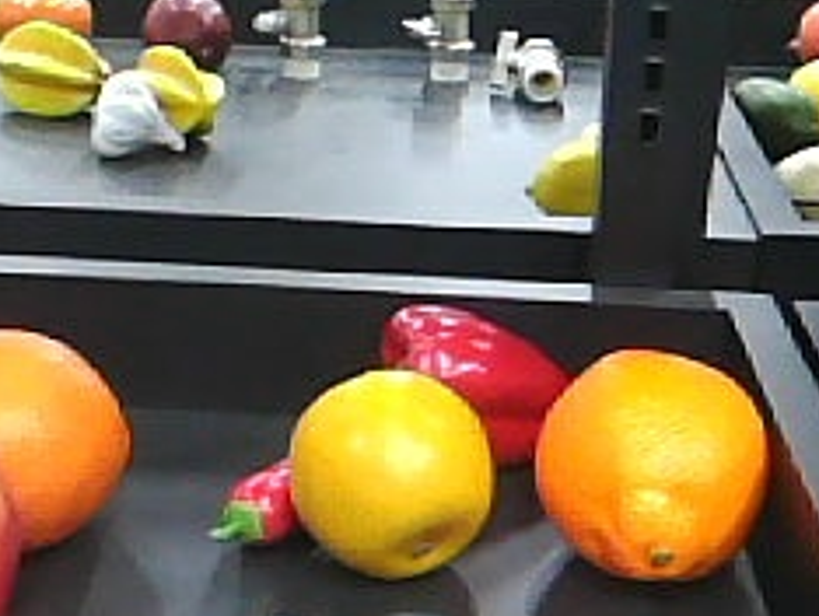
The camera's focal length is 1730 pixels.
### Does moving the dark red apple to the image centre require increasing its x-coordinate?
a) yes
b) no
a

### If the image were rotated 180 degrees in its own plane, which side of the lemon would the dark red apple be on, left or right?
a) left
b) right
b

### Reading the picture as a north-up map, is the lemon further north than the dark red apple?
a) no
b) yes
a

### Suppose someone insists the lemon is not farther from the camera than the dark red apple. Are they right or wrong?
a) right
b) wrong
a

